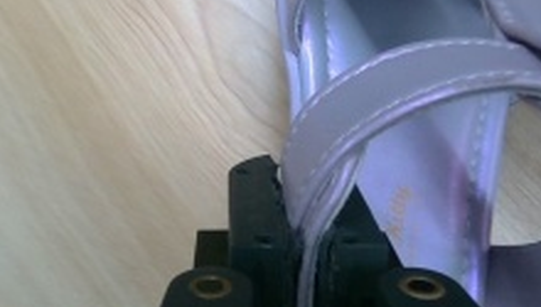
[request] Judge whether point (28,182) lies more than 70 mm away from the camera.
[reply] Yes
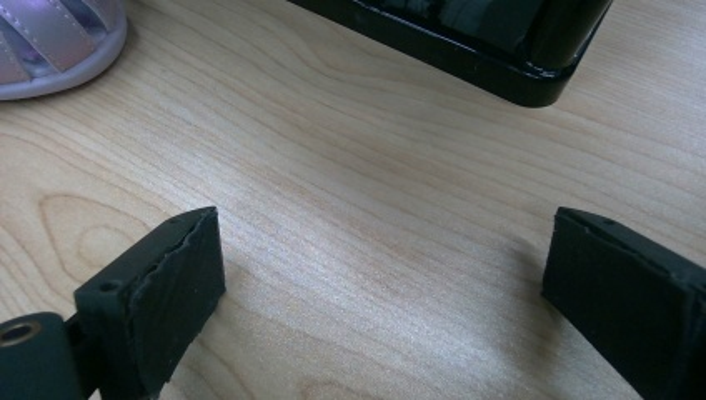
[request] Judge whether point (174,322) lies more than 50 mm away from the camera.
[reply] Yes
